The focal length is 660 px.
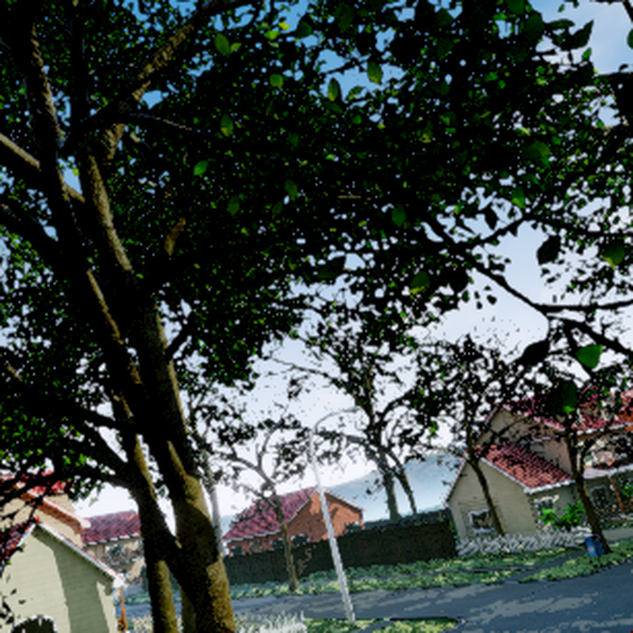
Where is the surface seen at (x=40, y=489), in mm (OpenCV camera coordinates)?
(-14535, 9112, 31819)

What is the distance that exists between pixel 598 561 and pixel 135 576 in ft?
193

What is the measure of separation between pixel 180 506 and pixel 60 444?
411 cm

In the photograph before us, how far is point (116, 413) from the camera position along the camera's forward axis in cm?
1966

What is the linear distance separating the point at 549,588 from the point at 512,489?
17453mm

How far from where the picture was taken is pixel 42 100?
5311 millimetres

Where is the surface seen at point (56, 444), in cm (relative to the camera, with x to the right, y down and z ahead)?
(-509, 251, 1195)

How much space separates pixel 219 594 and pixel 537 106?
24.9 feet

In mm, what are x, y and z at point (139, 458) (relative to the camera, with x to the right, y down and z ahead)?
(-5561, 4434, 19329)

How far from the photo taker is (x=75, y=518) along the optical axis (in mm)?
31844

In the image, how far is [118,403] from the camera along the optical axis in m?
19.4

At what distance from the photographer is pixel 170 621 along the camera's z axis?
58.5 ft

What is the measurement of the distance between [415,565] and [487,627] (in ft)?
68.7

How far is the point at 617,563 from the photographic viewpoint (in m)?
30.9

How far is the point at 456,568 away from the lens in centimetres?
3869

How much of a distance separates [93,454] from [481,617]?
18.2 meters

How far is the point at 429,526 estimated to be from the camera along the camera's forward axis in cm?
4429

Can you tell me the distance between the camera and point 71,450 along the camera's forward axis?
1279cm
